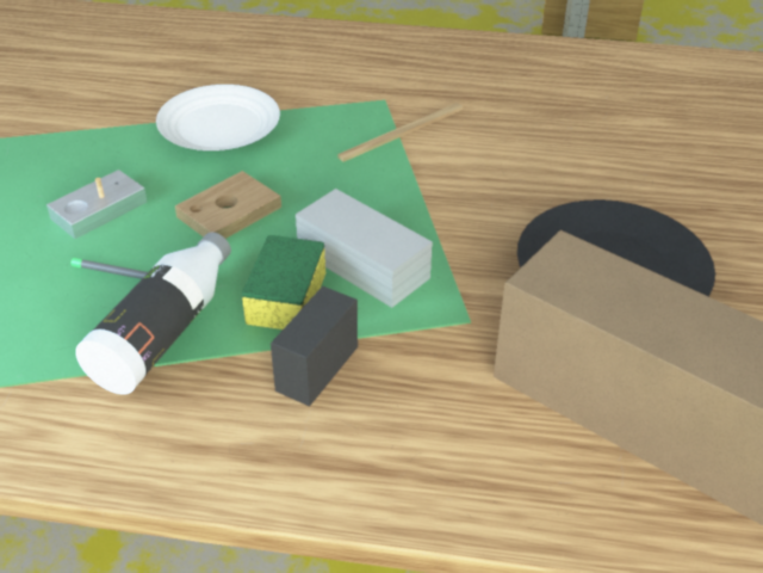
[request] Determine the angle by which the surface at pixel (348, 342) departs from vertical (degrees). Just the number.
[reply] 0
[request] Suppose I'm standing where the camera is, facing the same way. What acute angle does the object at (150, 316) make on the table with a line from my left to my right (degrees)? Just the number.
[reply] 66
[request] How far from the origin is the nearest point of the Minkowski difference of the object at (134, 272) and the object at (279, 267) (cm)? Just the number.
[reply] 8.5
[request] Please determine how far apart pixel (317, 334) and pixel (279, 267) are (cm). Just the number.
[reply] 11.8
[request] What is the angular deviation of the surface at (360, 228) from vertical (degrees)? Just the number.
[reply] 90
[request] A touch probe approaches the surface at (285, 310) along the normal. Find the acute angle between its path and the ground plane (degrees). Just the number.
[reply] 2
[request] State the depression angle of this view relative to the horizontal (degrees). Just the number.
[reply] 42
